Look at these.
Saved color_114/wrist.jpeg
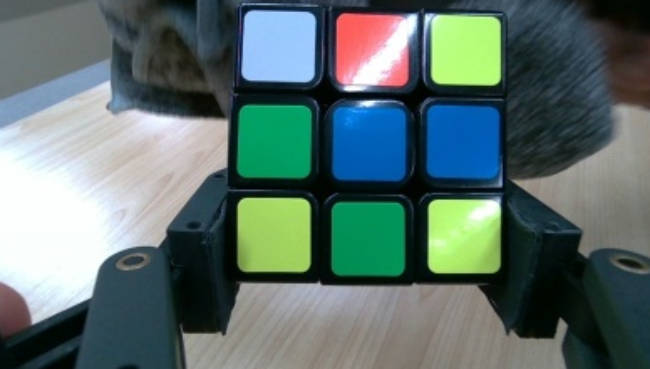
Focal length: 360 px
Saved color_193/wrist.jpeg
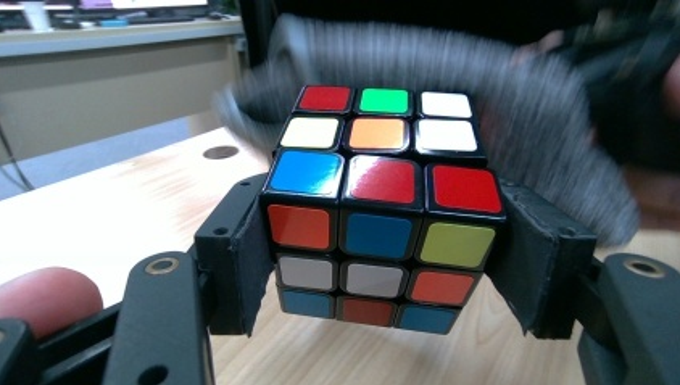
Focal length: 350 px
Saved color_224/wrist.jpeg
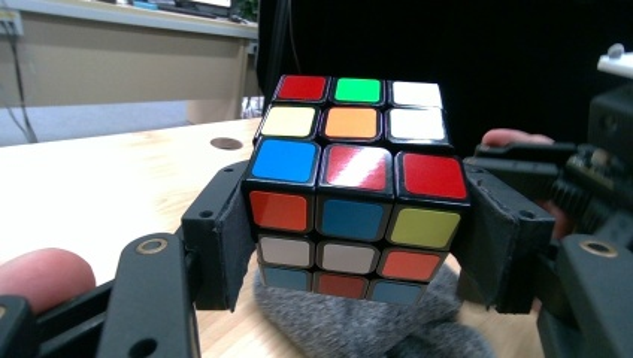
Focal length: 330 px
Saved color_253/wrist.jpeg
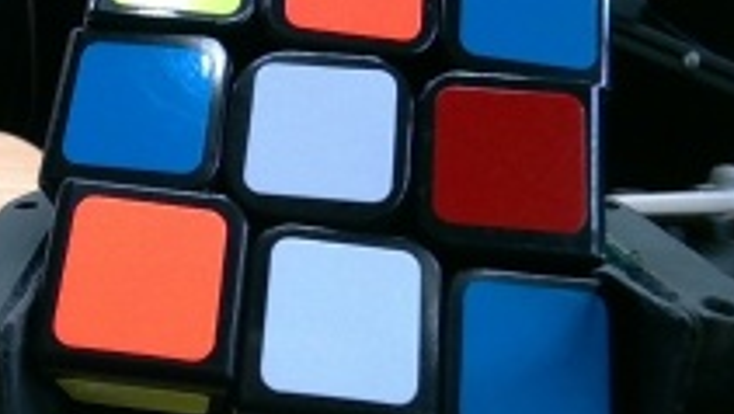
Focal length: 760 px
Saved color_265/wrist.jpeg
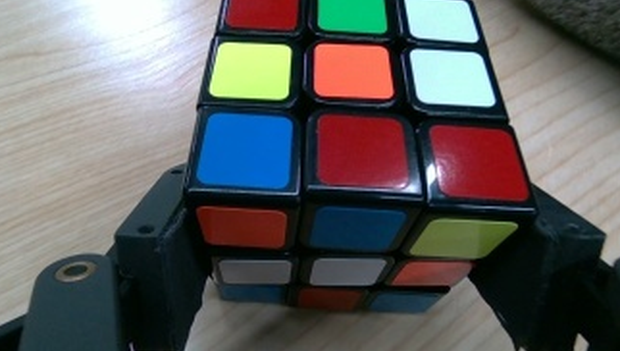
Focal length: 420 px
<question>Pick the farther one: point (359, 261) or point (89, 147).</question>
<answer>point (89, 147)</answer>
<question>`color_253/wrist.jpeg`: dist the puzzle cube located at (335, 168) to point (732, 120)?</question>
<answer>122.7cm</answer>
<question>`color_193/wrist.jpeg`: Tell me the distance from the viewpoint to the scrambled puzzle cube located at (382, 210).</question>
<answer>8.4cm</answer>
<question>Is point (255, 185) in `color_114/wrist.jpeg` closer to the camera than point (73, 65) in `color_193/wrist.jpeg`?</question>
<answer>yep</answer>
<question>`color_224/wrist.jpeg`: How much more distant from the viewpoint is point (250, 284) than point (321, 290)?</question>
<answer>13.5cm</answer>
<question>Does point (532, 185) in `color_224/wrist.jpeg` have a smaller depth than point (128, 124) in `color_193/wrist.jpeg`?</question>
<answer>yep</answer>
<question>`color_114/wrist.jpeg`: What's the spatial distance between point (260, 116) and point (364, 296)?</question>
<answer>15.3cm</answer>
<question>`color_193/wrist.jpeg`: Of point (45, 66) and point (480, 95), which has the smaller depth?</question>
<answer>point (480, 95)</answer>
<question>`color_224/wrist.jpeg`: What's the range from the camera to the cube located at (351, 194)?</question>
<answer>8.4cm</answer>
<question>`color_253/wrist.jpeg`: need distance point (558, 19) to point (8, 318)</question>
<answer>6.8cm</answer>
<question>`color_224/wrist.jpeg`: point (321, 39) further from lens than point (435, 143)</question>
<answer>yep</answer>
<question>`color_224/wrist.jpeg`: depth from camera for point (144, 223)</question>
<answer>29.8cm</answer>
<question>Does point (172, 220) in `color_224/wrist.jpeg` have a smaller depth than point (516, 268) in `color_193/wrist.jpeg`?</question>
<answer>nope</answer>
